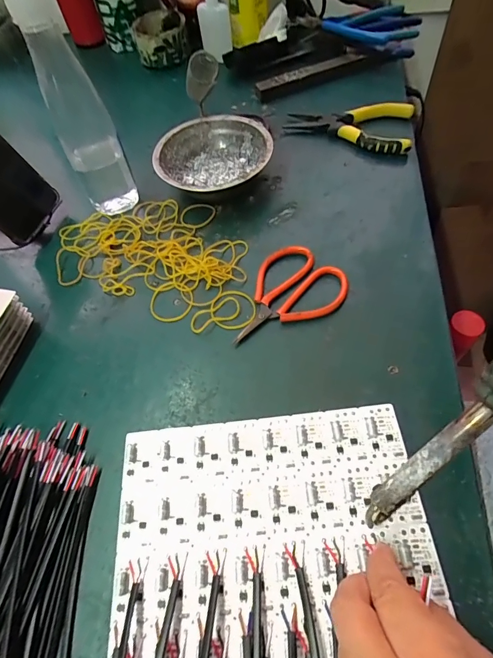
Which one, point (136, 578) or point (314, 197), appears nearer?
point (136, 578)

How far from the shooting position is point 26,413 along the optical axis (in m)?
0.309

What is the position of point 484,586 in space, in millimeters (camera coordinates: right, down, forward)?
(142, 153, 224)

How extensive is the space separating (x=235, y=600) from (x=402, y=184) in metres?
0.402

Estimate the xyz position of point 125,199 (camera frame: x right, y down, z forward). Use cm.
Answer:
(-14.0, -14.9, 43.6)

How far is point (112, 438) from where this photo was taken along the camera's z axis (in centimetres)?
29.2

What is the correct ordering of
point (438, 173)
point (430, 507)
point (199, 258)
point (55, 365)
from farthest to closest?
point (438, 173) → point (199, 258) → point (55, 365) → point (430, 507)

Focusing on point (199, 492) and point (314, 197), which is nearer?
point (199, 492)

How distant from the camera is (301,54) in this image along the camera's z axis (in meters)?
0.522

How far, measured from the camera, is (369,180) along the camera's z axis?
414 mm

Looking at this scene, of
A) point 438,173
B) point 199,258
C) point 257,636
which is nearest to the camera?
point 257,636

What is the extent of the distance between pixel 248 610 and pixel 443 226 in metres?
0.837

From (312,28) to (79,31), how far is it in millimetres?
369

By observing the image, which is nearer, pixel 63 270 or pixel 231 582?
pixel 231 582

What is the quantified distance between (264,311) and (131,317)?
12.4cm

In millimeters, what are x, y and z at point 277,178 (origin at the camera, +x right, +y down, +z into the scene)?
(35, -173, 432)

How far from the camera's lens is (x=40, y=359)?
335 mm

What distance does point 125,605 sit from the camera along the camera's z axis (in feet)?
0.766

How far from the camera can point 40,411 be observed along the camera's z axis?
0.309 metres

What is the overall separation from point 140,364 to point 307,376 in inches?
5.59

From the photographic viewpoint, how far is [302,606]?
22.7 centimetres

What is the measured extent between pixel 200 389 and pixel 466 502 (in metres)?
0.203

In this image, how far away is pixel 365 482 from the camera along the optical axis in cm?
25.9
